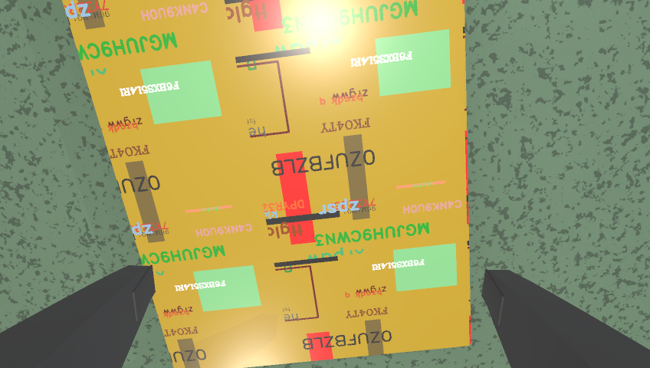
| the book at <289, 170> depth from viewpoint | 18.0 centimeters |
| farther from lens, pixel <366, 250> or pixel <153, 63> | Pixel <366, 250> |
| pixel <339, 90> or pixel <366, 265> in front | Pixel <339, 90> |
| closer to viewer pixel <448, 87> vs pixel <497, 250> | Pixel <448, 87> |
